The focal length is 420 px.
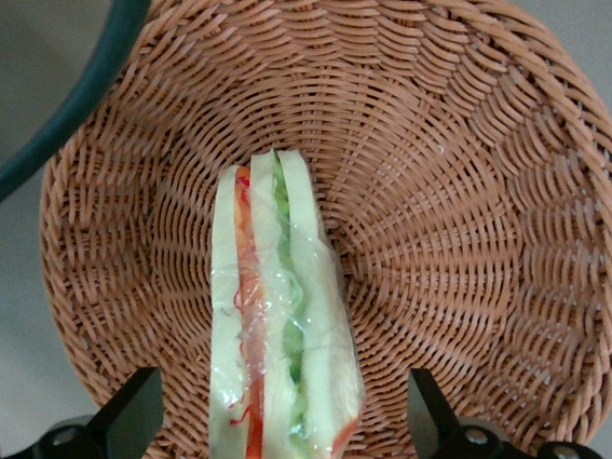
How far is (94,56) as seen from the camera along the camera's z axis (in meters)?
0.15

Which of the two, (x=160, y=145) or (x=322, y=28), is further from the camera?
(x=160, y=145)

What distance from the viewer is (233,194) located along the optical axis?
0.660 feet

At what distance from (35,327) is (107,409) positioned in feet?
0.81

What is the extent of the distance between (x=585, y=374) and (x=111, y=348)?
9.79 inches

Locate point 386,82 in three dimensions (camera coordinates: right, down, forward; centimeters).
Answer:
(4.1, -7.5, 21.3)

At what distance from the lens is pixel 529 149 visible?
0.18 metres

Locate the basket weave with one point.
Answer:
(478, 213)

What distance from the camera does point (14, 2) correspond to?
269 millimetres

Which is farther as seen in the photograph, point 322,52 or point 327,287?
point 322,52

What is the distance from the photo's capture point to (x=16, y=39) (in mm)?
273

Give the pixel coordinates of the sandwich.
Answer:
(279, 341)

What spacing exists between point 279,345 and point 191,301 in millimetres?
126

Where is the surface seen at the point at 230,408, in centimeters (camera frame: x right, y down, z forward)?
(-2.6, 6.3, 14.5)

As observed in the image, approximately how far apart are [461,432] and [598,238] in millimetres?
114

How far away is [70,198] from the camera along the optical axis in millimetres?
226

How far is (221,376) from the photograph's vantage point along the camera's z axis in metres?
0.15

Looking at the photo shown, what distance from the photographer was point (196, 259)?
257 mm
